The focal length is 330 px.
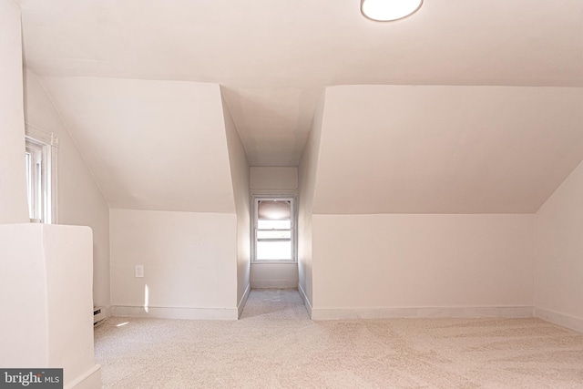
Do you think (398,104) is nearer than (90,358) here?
No

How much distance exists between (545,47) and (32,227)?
10.3 feet

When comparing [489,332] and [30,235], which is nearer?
[30,235]

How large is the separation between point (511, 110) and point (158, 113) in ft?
10.2

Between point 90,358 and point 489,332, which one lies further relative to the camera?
point 489,332

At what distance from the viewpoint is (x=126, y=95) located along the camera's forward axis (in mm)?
2736

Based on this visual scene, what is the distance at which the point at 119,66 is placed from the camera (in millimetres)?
2422

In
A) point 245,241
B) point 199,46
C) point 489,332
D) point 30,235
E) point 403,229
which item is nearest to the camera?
point 30,235

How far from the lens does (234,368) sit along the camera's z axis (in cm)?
239

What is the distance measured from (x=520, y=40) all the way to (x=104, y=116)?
321 cm

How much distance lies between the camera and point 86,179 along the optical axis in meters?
3.31

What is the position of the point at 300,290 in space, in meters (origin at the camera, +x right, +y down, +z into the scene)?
(0.13, 1.44, 4.95)

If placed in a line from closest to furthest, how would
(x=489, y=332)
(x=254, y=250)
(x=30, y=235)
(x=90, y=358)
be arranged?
(x=30, y=235) < (x=90, y=358) < (x=489, y=332) < (x=254, y=250)

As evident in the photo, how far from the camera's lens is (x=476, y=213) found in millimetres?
3805

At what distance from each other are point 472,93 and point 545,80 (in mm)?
534

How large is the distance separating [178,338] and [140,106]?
2.09 meters

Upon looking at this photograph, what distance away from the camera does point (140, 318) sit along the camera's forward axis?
3602 millimetres

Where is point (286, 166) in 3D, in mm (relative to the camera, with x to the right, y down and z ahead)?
(-86, -485, 5648)

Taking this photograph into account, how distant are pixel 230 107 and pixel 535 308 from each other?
405cm

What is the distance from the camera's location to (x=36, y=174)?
273 cm

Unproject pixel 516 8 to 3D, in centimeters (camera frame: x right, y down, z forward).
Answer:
(122, -101, 179)

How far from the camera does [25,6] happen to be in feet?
5.93

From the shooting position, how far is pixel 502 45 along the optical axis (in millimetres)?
2143
